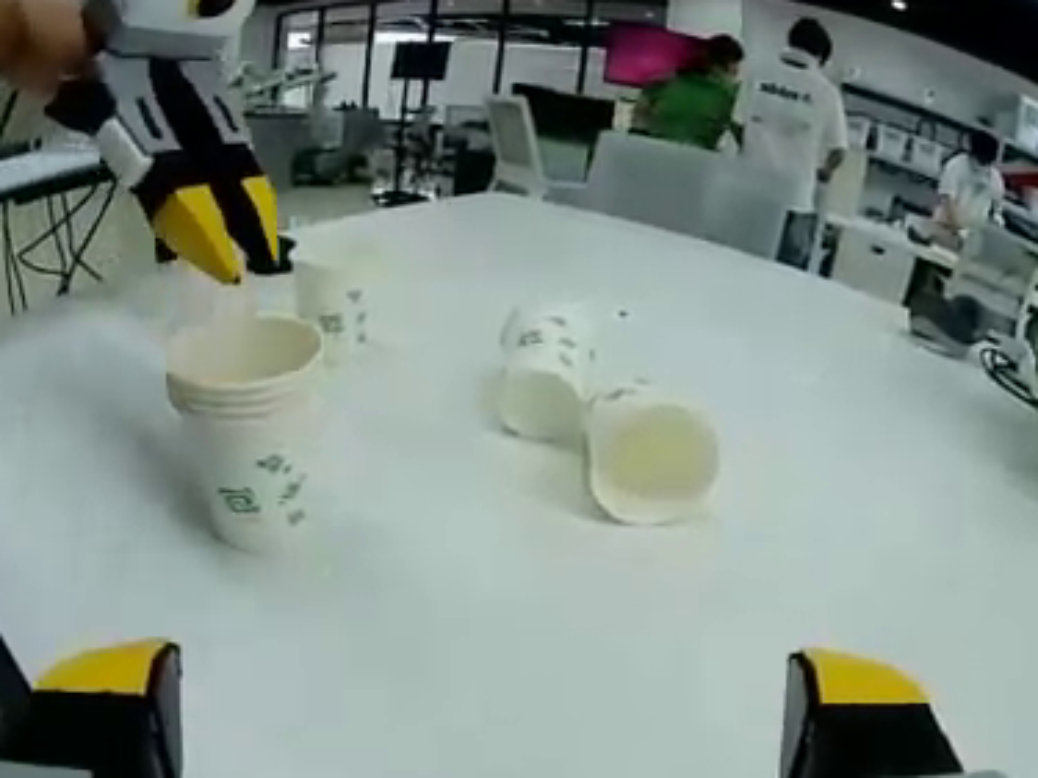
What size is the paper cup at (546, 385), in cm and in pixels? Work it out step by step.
True size ≈ 8.9 cm
Endpoints: (546, 308), (546, 438)
Apparent size = 438 - 308 = 130 px
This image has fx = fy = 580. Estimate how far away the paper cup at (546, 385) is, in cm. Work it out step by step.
Distance = focal length · true size / apparent size = 580 · 8.9 / 130 = 39.7 cm
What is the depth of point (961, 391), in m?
0.563
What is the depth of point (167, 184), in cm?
22.4
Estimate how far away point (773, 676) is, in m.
0.217
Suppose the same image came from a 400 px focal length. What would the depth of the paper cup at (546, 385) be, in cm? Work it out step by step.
Distance = focal length · true size / apparent size = 400 · 8.9 / 130 = 27.4 cm
